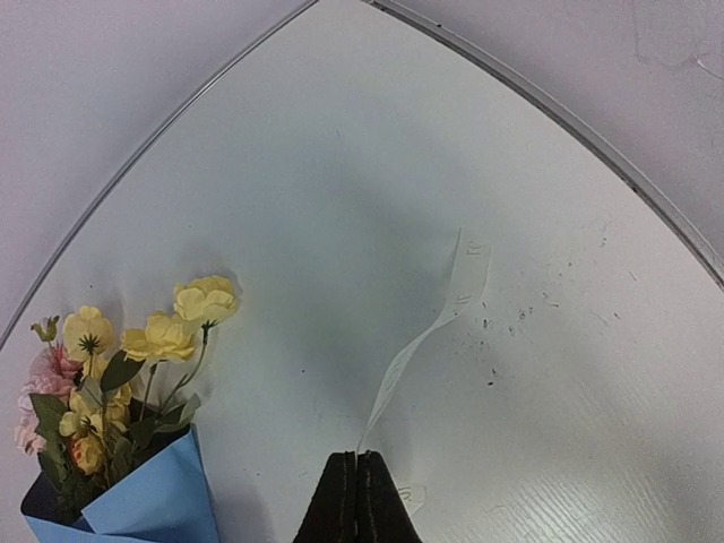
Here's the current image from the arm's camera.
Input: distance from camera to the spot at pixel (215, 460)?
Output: 28.8 centimetres
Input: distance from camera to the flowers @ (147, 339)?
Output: 29.1 centimetres
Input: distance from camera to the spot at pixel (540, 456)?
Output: 21.7 centimetres
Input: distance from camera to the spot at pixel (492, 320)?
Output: 25.2 centimetres
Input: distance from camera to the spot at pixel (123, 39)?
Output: 33.7 centimetres
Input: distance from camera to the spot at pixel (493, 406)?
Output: 23.6 centimetres
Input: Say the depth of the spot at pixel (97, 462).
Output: 29.4 centimetres
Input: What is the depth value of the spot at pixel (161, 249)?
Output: 36.9 centimetres
